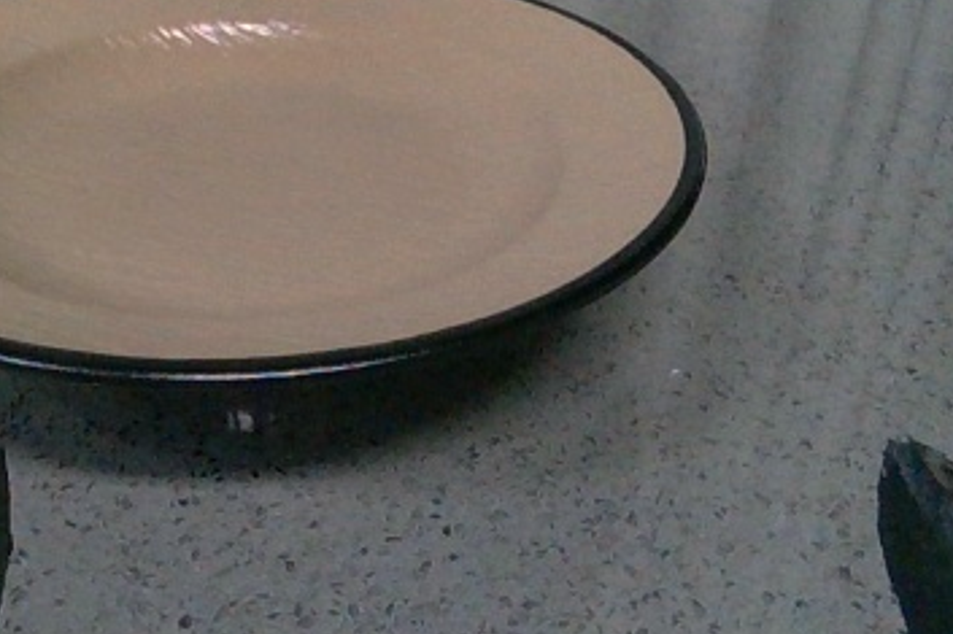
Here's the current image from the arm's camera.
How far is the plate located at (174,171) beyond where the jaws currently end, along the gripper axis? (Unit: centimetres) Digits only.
19.8
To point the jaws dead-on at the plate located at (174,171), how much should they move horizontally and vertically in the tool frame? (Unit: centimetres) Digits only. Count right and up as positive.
(-5.4, -6.9)
